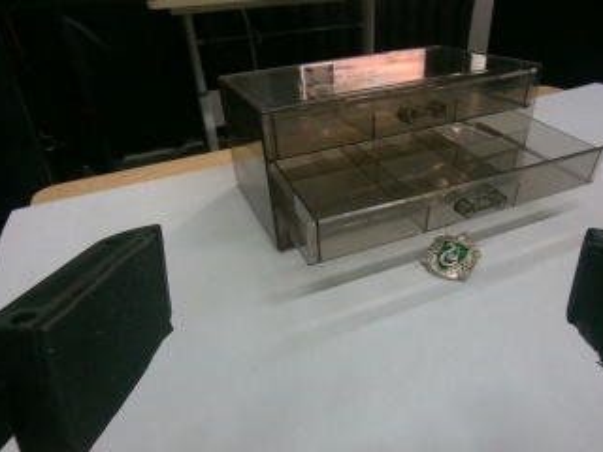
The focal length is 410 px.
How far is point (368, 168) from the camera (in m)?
0.310
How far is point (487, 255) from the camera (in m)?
0.292
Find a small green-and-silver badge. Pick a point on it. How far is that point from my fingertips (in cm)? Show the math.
Where the fingertips would meet: pixel (364, 253), depth: about 11.4 cm
Small green-and-silver badge: pixel (449, 255), depth: about 27.9 cm
Forward = object depth - fingertip depth = 27.9 - 11.4 = 16.5 cm
Right of the fingertips: about 7.2 cm
Down from the fingertips: about 1.2 cm
Distance = sqrt(forward^2 + right^2 + down^2) = sqrt(16.5^2 + 7.2^2 + 1.2^2) = 18.0 cm
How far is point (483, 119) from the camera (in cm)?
33.1
